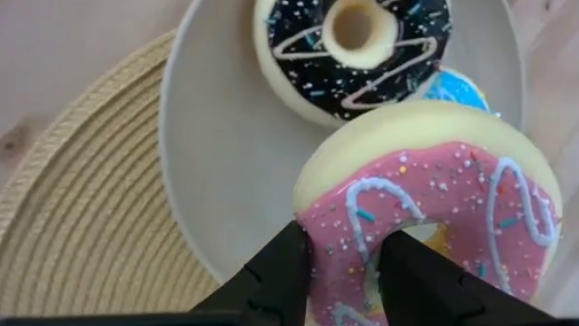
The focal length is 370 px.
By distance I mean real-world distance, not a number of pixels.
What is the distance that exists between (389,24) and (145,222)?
136mm

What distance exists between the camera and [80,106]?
0.516ft

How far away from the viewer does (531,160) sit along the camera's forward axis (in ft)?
0.30

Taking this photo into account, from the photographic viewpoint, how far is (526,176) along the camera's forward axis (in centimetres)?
8.9

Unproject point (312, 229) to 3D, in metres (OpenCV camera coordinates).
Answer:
(0.006, 0.017, 0.094)

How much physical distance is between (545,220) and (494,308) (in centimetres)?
5.0

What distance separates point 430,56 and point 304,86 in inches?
2.02

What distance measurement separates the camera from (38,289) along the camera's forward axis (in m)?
0.17

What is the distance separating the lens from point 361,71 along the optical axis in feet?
0.48

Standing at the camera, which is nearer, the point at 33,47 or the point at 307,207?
the point at 307,207

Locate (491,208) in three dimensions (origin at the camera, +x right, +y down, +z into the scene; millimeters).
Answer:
(52, 12, 91)

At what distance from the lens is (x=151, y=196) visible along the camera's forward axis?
174mm

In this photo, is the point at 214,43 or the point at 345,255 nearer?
the point at 345,255

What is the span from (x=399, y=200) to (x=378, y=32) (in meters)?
0.08

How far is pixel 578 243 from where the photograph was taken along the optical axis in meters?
0.31

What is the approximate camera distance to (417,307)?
7.2 cm

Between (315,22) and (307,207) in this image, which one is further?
(315,22)

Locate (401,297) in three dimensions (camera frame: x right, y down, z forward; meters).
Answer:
(0.025, 0.030, 0.080)

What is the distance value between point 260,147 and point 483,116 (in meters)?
0.11

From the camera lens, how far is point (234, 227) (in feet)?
0.58

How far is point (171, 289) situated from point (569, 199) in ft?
1.02
